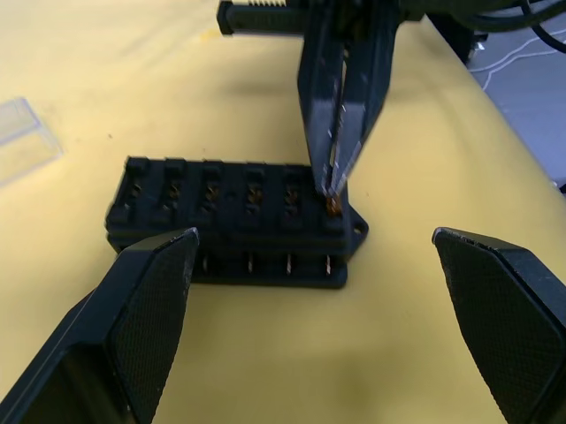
lens-to-pixel (178, 221) distance	12.8 cm
depth of pixel (151, 200)	13.8 cm
measured depth of pixel (520, 394)	6.6 cm
depth at pixel (273, 185)	13.9 cm
